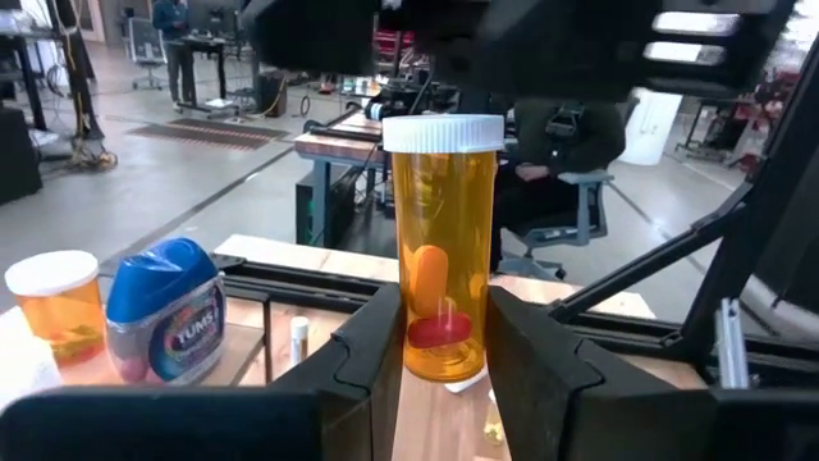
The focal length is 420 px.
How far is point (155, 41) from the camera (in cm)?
527.2
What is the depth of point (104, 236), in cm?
240.4
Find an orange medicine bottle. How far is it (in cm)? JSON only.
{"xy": [442, 243], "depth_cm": 9.4}
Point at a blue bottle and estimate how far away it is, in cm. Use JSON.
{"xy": [164, 314], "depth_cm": 24.1}
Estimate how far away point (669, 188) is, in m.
4.354
